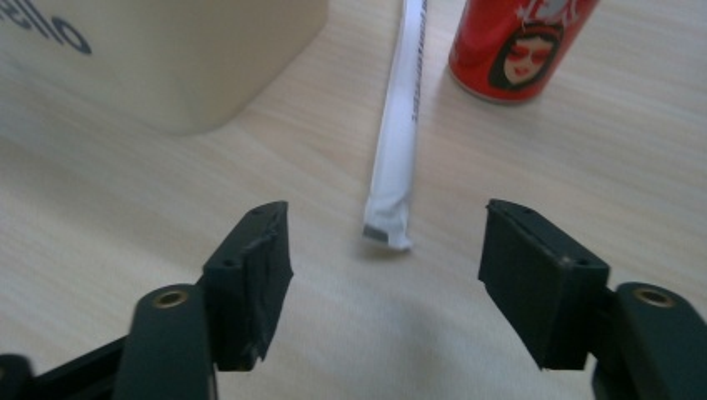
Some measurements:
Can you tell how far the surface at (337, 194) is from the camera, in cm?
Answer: That's 16.2 centimeters.
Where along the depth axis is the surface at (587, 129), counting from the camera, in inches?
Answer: Close to 7.6 inches.
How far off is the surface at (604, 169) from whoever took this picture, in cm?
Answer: 17.9 centimeters.
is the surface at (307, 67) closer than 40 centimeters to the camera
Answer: yep
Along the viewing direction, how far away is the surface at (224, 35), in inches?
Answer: About 5.8 inches from the camera.
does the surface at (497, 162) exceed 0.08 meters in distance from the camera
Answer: yep
